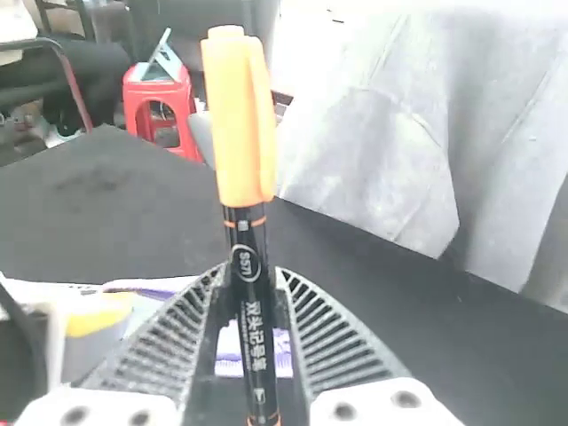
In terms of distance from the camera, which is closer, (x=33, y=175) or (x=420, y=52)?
(x=420, y=52)

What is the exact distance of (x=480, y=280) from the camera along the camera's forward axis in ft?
1.34

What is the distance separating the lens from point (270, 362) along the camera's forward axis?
0.14 metres

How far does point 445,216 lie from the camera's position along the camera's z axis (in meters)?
0.52

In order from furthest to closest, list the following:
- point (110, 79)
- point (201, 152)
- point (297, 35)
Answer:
1. point (297, 35)
2. point (110, 79)
3. point (201, 152)

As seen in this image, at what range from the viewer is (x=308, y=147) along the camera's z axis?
1.549ft

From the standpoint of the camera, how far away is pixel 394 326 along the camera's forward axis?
0.37 meters

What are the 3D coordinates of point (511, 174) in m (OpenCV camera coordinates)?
(0.292, -0.044, 0.511)

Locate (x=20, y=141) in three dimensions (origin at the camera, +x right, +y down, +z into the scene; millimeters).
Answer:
(-1195, -312, 1868)

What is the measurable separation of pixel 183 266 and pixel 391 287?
21.7 centimetres

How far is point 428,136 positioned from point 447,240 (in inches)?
7.07

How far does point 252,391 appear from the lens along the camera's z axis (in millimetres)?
144

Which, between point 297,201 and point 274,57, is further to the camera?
point 274,57

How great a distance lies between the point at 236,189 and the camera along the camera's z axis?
119mm

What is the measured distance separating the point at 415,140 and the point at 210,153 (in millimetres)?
399

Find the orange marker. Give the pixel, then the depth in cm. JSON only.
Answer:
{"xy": [238, 116], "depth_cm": 11.1}

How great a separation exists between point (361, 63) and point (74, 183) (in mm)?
405

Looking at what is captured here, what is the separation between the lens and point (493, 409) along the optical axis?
1.009 ft
